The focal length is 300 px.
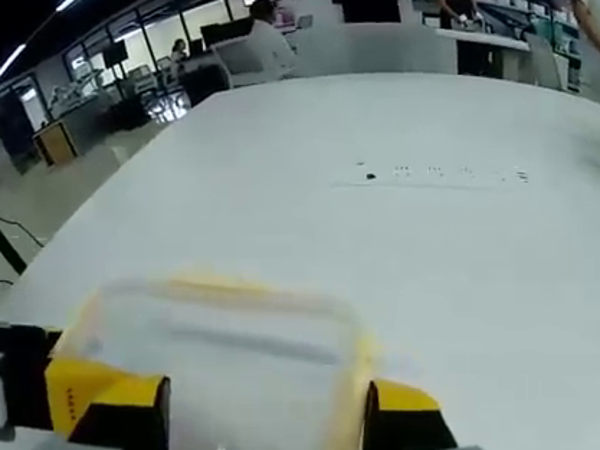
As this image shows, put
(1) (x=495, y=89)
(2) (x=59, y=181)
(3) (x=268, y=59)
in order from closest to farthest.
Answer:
(1) (x=495, y=89) < (3) (x=268, y=59) < (2) (x=59, y=181)

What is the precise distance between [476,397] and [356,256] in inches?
6.14

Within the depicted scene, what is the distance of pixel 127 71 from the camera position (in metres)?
4.13

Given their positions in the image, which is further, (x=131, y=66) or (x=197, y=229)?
(x=131, y=66)

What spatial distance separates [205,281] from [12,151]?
6188 millimetres

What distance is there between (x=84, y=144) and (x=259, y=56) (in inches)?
136.70

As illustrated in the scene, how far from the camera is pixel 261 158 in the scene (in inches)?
17.75

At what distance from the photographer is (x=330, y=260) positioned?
26.4cm

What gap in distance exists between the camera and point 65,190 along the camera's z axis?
2.70 m

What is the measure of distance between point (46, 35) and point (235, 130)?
20.659ft

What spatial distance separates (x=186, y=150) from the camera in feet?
1.82

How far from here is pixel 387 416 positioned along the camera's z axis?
0.08 m

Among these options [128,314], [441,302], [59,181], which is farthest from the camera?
[59,181]

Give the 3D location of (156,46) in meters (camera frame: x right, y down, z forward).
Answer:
(-2.401, -3.197, 4.233)

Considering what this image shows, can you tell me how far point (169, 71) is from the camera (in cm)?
413.8

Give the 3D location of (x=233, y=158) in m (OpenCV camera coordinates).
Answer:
(-0.104, -0.106, 0.469)

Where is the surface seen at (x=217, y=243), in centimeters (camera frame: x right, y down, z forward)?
(-8.5, 2.0, 30.9)

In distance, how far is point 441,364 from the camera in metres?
0.17

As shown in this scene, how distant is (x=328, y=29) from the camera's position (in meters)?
2.15

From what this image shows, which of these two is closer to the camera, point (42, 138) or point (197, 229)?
point (197, 229)

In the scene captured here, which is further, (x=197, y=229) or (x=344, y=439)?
(x=197, y=229)

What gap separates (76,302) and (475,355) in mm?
387

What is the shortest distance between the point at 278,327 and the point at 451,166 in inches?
11.55
